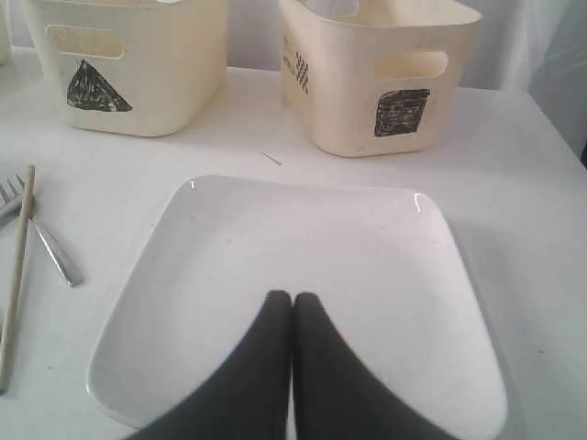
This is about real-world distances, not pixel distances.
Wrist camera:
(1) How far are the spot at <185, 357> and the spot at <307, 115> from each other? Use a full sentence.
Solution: Going straight from the spot at <185, 357> to the spot at <307, 115> covers 324 millimeters.
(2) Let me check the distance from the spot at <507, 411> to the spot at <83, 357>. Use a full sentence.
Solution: The spot at <507, 411> and the spot at <83, 357> are 266 millimeters apart.
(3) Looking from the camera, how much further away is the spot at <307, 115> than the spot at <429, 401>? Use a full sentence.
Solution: Seen from the camera, the spot at <307, 115> lies further off than the spot at <429, 401> by about 253 millimeters.
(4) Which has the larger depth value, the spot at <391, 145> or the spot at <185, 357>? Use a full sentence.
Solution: Of the spot at <391, 145> and the spot at <185, 357>, the one with the larger depth is the spot at <391, 145>.
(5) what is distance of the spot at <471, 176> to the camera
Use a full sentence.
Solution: By my estimate, the spot at <471, 176> is 494 millimeters from the camera.
